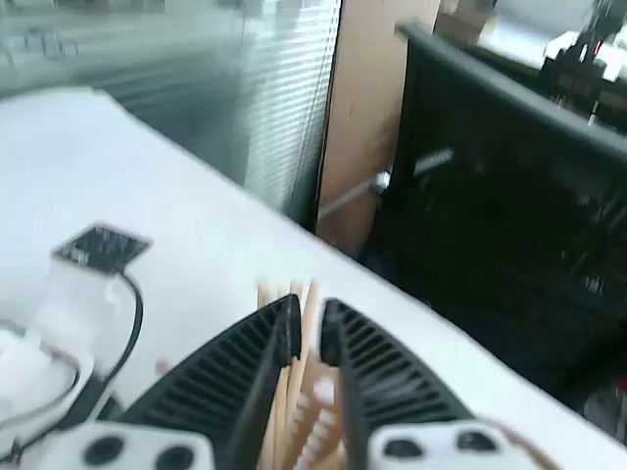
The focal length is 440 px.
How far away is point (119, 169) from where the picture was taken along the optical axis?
0.533 meters

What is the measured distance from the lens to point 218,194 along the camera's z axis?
54.2 cm

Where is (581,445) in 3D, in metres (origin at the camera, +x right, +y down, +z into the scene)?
(0.229, 0.185, 0.390)

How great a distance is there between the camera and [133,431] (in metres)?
0.077

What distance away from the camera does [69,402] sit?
31.8cm

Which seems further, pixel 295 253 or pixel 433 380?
pixel 295 253

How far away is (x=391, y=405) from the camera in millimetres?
88

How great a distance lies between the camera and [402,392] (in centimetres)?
9.2

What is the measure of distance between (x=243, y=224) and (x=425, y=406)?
439 mm

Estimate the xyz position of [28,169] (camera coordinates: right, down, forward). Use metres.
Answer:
(-0.328, -0.073, 0.495)

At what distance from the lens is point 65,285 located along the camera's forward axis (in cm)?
38.8

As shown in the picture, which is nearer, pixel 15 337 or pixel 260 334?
pixel 260 334

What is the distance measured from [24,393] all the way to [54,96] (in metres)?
0.467

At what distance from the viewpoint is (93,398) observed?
0.323 m

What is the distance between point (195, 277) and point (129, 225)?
9.9 centimetres

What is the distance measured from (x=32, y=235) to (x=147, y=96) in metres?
0.420

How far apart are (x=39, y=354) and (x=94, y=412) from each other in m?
0.069

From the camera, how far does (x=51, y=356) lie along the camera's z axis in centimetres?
34.0

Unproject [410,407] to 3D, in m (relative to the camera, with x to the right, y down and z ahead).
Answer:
(0.018, 0.034, 0.088)

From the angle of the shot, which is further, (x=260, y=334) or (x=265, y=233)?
(x=265, y=233)

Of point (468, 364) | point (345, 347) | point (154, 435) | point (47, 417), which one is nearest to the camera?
point (154, 435)

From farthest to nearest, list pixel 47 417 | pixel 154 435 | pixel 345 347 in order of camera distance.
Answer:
pixel 47 417
pixel 345 347
pixel 154 435

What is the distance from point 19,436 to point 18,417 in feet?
0.055
